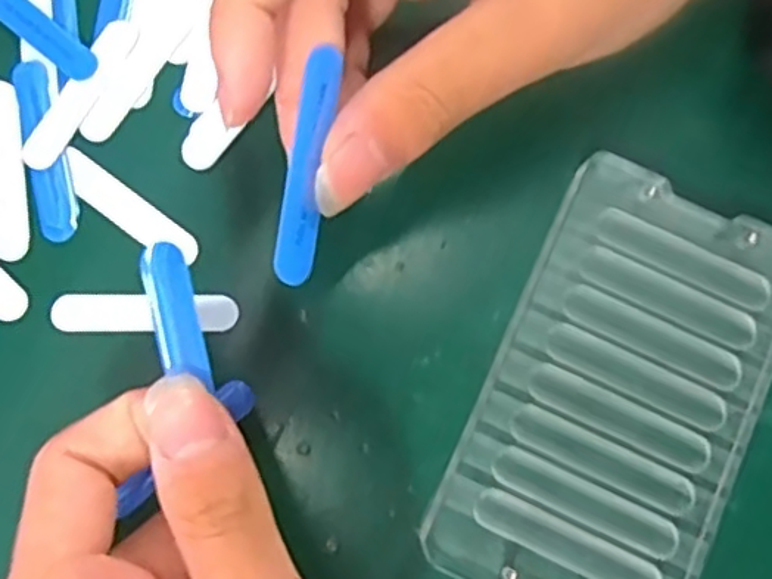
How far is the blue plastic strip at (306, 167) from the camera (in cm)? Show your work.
Edges: (327, 45), (289, 286)
Actual size ≈ 5.3 cm
Size in the image = √((327 − 289)² + (286 − 45)²) = 244 px
Focal length ≈ 840 px
Depth = focal length × actual size ÷ size in the image = 840 × 5.3 ÷ 244 = 18.2 cm
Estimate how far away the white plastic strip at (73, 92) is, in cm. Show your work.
Edges: (129, 22), (30, 168)
Actual size ≈ 5.1 cm
Size in the image = √((129 − 30)² + (168 − 22)²) = 176 px
Depth = focal length × actual size ÷ size in the image = 840 × 5.1 ÷ 176 = 24.3 cm
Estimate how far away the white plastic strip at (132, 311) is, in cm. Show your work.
Edges: (49, 313), (238, 313)
Actual size ≈ 5.3 cm
Size in the image = 238 − 49 = 189 px
Depth = focal length × actual size ÷ size in the image = 840 × 5.3 ÷ 189 = 23.6 cm
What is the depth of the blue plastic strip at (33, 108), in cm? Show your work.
Edges: (27, 61), (63, 242)
Actual size ≈ 5.3 cm
Size in the image = √((63 − 27)² + (242 − 61)²) = 185 px
Depth = focal length × actual size ÷ size in the image = 840 × 5.3 ÷ 185 = 24.1 cm
